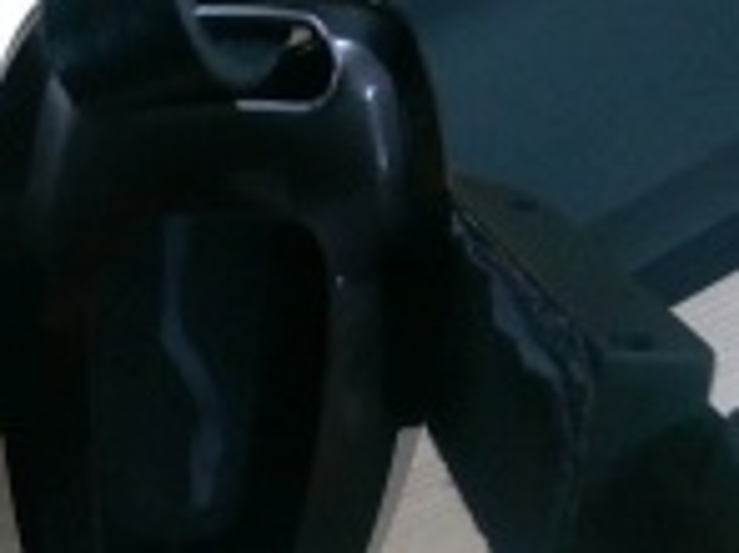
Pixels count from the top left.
- camera depth of the glossy black oval key fob @ [193, 429]: 10.8 cm
- foreground pick, the spot at pixel [389, 153] vs the spot at pixel [711, 93]: The spot at pixel [389, 153]
- the spot at pixel [651, 118] or the spot at pixel [168, 475] farther away: The spot at pixel [651, 118]
- the spot at pixel [424, 279] z distance from camera: 10.9 cm
- est. distance the spot at pixel [424, 279] to the glossy black oval key fob @ [193, 429]: 2.7 cm
- depth of the spot at pixel [203, 213]: 9.9 cm
- viewer distance to the spot at pixel [233, 404]: 10.8 cm
